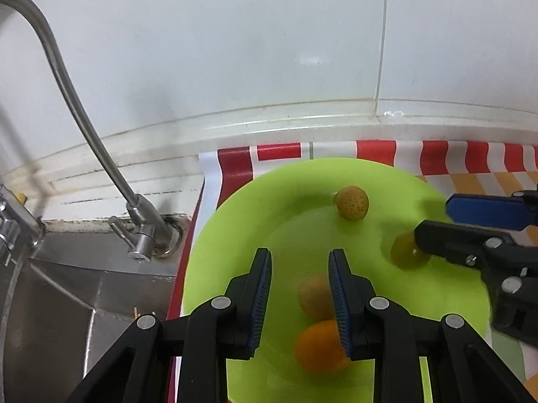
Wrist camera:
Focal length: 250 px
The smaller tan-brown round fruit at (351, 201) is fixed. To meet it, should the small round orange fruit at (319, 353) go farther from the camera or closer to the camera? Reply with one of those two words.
farther
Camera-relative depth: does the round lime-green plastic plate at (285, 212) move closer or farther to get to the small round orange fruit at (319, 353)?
closer
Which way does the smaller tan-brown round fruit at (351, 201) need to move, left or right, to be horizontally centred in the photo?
left
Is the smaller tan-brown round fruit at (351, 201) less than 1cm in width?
no
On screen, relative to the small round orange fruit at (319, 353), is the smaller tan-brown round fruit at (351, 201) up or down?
up
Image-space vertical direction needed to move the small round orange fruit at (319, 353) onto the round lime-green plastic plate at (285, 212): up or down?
up
